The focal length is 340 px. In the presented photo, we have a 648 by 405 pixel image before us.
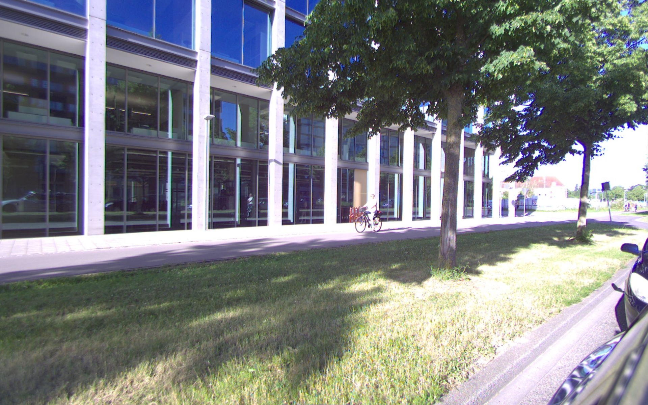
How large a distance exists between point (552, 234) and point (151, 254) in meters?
15.8

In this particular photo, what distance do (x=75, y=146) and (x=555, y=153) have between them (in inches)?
792

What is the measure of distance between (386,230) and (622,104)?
938cm

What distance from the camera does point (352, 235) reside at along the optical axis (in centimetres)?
1343

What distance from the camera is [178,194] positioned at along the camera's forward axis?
55.2ft

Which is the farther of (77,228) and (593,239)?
(77,228)

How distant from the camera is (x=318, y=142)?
21966mm

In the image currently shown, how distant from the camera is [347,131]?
8.86 m

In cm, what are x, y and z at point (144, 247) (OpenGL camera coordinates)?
(-491, -131, -938)

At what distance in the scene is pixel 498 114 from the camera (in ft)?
44.9

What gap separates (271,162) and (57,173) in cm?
844

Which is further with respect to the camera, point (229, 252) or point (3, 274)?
point (229, 252)

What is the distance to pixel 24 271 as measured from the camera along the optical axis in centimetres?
655

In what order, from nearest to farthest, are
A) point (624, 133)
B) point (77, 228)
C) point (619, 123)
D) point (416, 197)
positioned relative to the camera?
point (619, 123) < point (624, 133) < point (77, 228) < point (416, 197)

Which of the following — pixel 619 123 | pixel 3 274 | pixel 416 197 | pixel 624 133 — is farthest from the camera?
pixel 416 197

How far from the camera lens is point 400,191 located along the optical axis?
2608 cm

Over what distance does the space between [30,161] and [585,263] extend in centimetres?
1718

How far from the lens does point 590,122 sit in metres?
12.8

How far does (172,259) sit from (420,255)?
6.20 m

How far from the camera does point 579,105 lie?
10549 millimetres

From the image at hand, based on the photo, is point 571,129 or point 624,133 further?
point 571,129

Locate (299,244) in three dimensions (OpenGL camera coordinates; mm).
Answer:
(-624, -1403, -10590)

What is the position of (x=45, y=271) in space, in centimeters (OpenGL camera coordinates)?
(-537, -137, -655)
